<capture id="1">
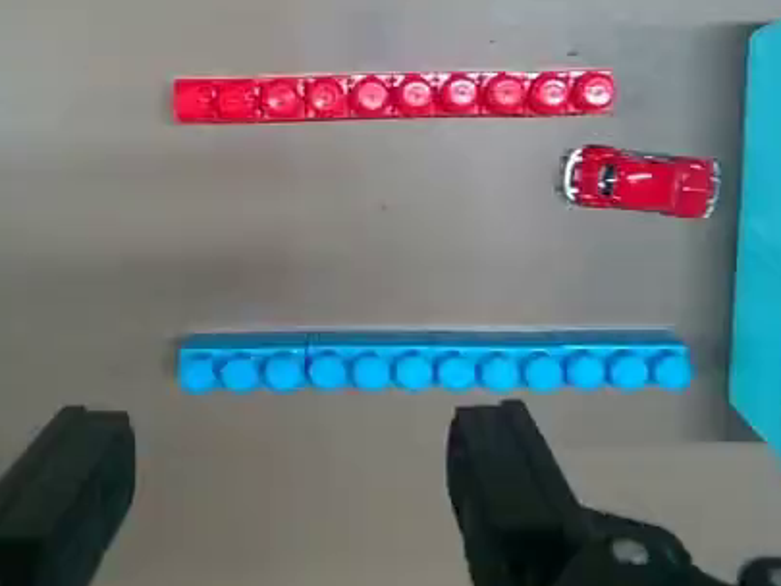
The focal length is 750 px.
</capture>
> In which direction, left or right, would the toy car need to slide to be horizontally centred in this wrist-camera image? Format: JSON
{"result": "left"}
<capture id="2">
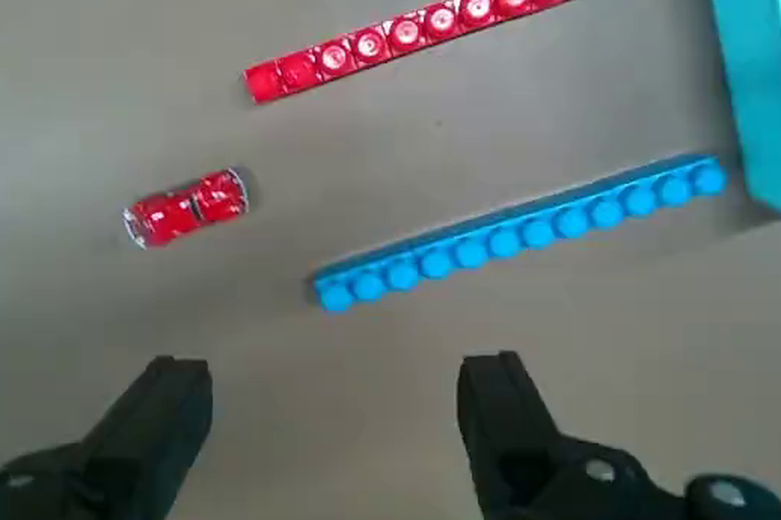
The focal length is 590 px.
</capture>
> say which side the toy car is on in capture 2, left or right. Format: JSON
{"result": "left"}
